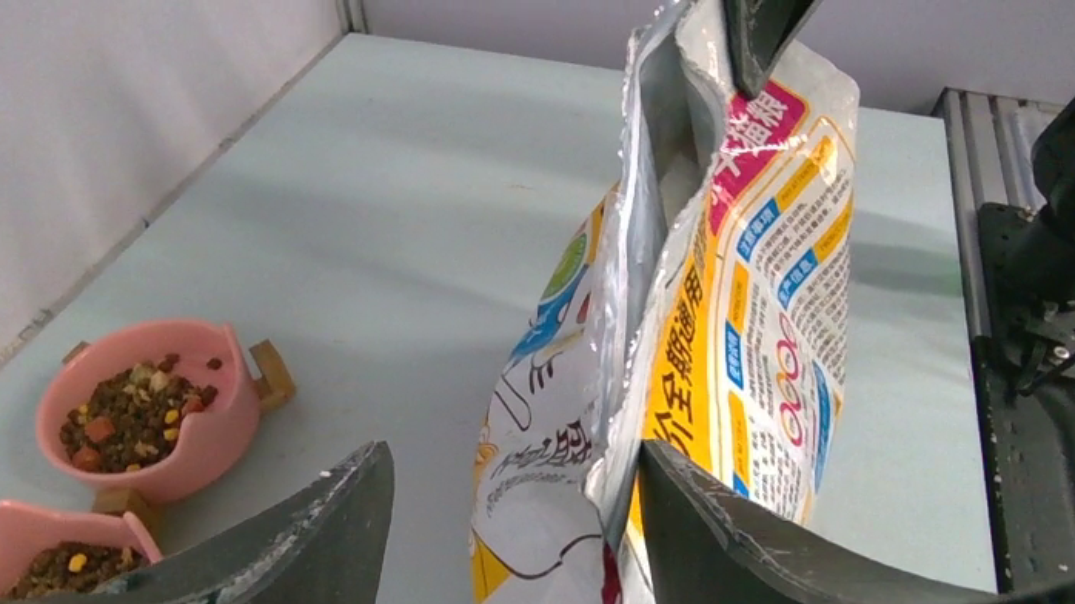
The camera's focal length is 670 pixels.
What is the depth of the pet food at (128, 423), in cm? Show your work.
True size ~ 8.1 cm
Edges: (85, 467), (177, 375)
Apparent size = sqrt((177 - 85)**2 + (467 - 375)**2) = 130 px
Depth = focal length * true size / apparent size = 670 * 8.1 / 130 = 41.7 cm
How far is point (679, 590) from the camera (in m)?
0.111
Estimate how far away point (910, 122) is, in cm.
69.4
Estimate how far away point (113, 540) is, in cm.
37.7
